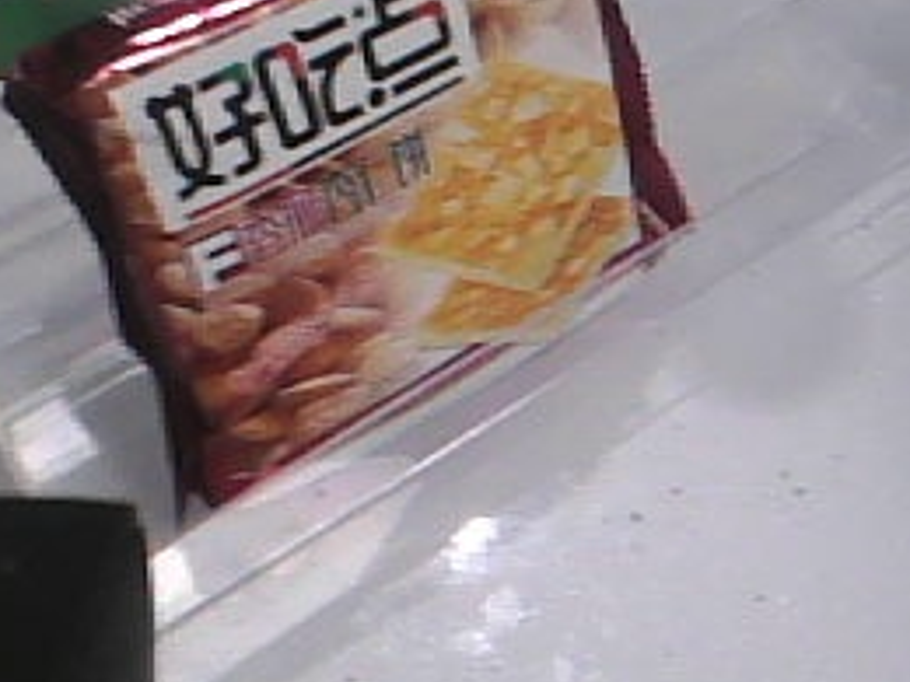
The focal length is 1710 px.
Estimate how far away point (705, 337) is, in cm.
45.3
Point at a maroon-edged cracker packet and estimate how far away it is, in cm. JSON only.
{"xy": [358, 159], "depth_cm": 37.4}
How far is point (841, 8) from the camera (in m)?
0.538
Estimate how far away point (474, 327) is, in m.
0.415
